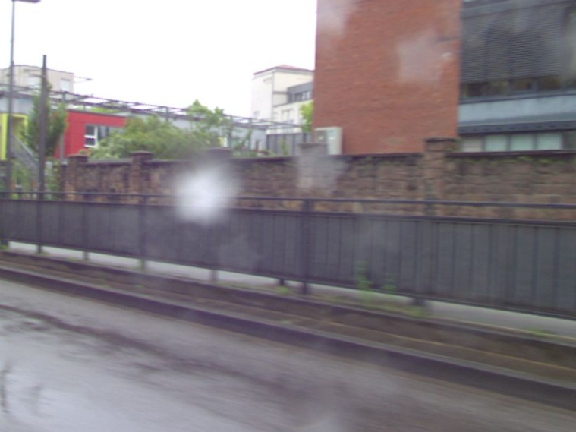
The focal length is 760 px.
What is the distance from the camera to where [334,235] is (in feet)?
25.6

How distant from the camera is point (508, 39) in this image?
79.5 ft

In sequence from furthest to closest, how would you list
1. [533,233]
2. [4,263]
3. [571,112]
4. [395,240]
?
[571,112]
[4,263]
[395,240]
[533,233]

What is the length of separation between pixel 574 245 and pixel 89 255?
6.58 meters

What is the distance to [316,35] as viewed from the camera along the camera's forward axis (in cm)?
2856

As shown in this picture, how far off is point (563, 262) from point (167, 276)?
433cm

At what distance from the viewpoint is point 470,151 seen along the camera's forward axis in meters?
17.4

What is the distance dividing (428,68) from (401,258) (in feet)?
64.4

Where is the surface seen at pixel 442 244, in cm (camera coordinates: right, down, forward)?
(131, 24, 700)

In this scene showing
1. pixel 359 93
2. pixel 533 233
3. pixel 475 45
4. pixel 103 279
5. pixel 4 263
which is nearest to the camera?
pixel 533 233

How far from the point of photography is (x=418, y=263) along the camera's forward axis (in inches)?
281

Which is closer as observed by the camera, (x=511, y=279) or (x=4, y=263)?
(x=511, y=279)

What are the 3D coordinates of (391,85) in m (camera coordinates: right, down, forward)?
(3.42, -4.33, 26.71)

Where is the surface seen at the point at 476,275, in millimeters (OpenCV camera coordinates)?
(1549, 487, 6811)

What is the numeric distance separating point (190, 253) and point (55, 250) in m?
2.87

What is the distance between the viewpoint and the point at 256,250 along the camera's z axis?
28.0 feet

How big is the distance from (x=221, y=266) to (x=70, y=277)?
2113 millimetres

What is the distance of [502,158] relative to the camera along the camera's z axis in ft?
55.6

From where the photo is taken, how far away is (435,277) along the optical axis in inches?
283

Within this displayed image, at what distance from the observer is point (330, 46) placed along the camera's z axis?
28.2 metres

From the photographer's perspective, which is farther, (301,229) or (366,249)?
(301,229)

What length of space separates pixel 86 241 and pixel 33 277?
4.39ft

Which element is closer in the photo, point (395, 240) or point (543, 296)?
point (543, 296)
